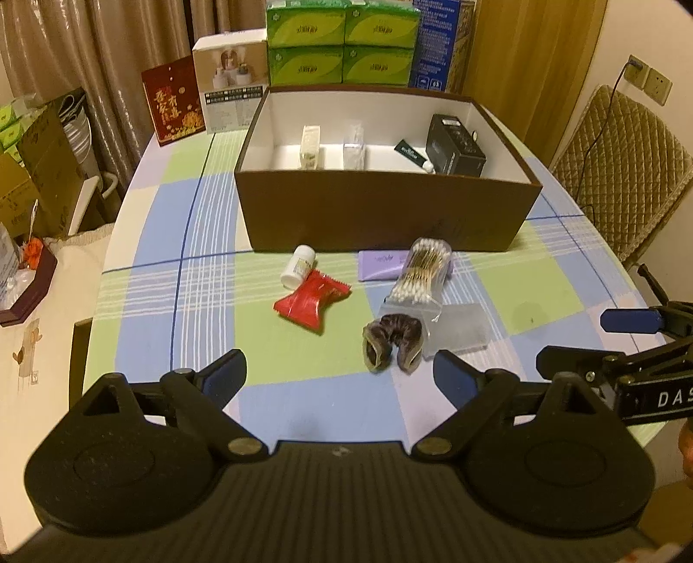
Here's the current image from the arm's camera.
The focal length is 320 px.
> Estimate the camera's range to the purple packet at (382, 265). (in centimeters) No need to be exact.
The purple packet at (382, 265) sits about 37 cm away.
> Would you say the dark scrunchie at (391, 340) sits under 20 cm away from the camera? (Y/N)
N
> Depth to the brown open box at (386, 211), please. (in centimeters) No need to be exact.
34 cm from the camera.
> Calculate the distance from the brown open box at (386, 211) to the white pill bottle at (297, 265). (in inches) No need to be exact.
approx 4 in
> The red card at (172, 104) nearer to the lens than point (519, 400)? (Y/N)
N
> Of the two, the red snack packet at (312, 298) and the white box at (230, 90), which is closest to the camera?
The red snack packet is the nearer one.
